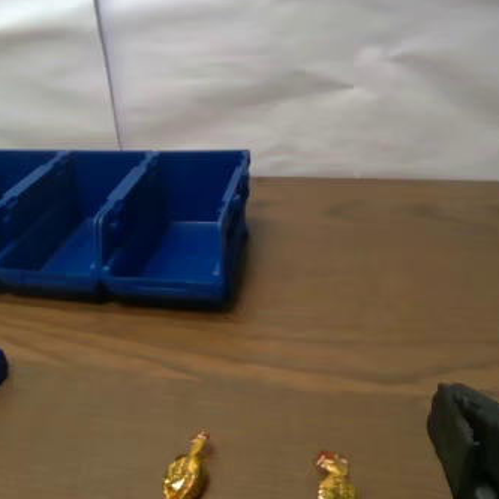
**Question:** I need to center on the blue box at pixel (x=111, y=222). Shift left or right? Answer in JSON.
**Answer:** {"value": "left"}

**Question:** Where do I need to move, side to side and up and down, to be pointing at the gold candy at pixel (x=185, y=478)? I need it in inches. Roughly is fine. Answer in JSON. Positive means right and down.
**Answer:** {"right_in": -1, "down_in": 6}

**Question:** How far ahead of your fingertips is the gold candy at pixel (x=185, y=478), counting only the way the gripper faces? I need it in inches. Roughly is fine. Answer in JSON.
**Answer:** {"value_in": 4}

